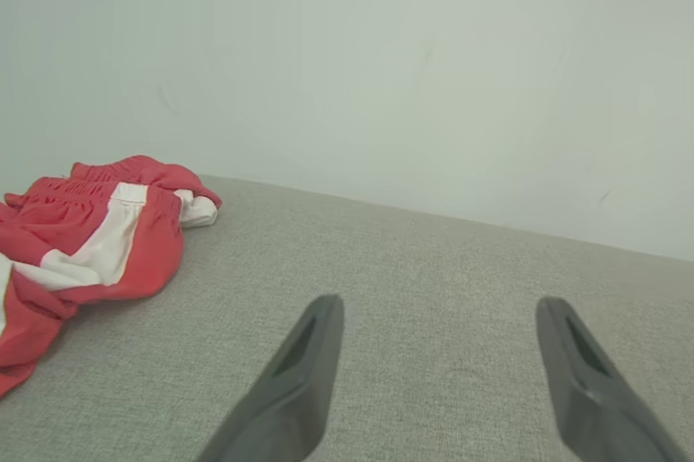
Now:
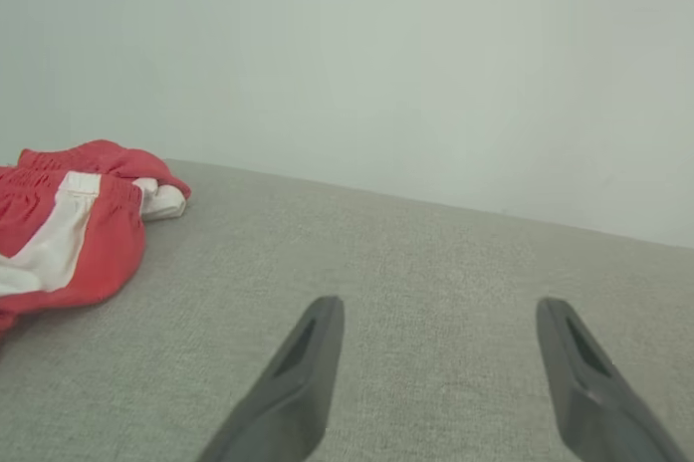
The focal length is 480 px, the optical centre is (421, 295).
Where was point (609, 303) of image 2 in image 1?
[600, 305]
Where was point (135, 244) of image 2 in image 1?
[177, 247]
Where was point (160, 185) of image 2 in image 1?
[195, 196]
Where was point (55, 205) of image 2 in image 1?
[107, 212]
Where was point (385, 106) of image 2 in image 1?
[395, 125]
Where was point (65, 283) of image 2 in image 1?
[117, 279]
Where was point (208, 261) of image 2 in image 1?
[239, 263]
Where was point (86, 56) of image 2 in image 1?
[116, 77]
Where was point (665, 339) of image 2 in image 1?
[650, 336]
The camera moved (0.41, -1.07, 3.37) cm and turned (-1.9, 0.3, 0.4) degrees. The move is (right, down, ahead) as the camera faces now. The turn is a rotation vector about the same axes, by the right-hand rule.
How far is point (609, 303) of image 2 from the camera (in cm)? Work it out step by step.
Same point in image 1: (600, 305)
Lens distortion: small
Corrected for the turn = (600, 305) rotated by (1.9, -0.3, -0.4) degrees = (597, 288)
Shift in y = 288 - 303 = -15 px
Pixels from centre = 288 - 295 = -7 px
Depth = (focal length · move down - pixels from centre · move ahead) / shift = (480 · (-1.07) - (-7) · 3.37) / (-15) = (-513.6 - (-23.59)) / (-15) = -490.01 / (-15) = 32.7 cm
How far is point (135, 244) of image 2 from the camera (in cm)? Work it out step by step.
Same point in image 1: (177, 247)
Lens distortion: small
Corrected for the turn = (177, 247) rotated by (1.9, -0.3, -0.4) degrees = (172, 232)
Shift in x = 172 - 135 = 37 px
Pixels from centre = 172 - 421 = -249 px
Depth = (focal length · move right - pixels from centre · move ahead) / shift = (480 · 0.41 - (-249) · 3.37) / 37 = (196.8 - (-839.13)) / 37 = 1035.93 / 37 = 28.0 cm
